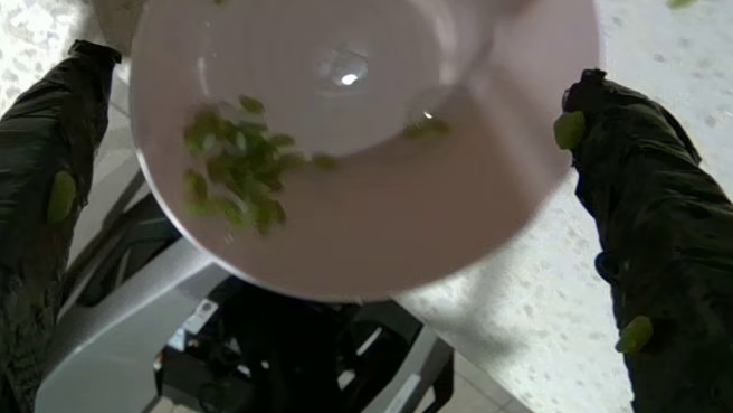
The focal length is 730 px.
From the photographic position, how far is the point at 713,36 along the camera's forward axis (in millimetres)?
251

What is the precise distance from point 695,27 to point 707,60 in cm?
1.4

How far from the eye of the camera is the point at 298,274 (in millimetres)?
199

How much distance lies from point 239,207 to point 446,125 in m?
0.068

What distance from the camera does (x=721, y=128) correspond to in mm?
271

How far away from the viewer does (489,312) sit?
28.9 cm

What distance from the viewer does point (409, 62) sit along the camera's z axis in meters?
0.218

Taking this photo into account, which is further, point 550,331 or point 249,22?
point 550,331

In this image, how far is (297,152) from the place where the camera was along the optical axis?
0.728 ft

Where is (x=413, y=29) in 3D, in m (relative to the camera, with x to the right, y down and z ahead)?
(0.013, -0.052, 0.213)

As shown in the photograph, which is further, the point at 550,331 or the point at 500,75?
the point at 550,331

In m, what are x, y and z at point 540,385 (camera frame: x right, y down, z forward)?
(0.069, 0.072, 0.315)

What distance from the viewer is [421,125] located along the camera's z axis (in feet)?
0.745

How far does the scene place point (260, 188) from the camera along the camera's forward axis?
0.211 metres

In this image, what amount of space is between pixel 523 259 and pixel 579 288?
0.029 metres

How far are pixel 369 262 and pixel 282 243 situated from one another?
2.6cm

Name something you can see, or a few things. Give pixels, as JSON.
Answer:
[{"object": "bowl", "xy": [394, 227]}]
